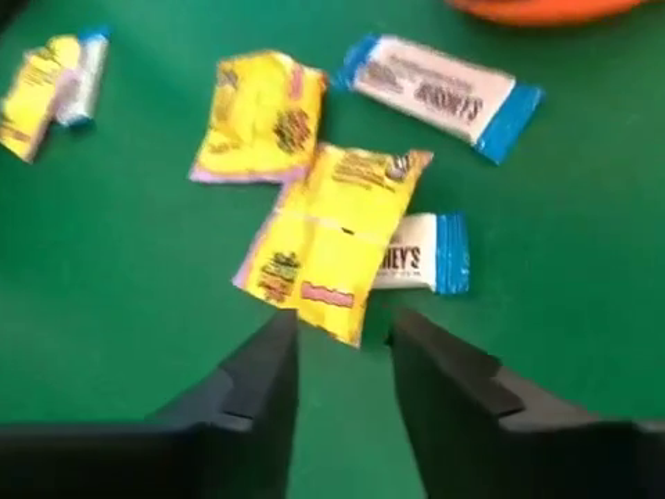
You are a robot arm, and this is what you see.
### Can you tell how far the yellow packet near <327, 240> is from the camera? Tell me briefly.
19.0 centimeters from the camera.

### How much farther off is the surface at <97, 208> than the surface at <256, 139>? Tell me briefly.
By about 5.1 centimeters.

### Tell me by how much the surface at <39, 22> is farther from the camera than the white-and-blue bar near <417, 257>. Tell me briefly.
Around 23.0 centimeters, I think.

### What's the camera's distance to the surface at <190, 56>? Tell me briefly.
The surface at <190, 56> sits about 29.4 centimeters away.

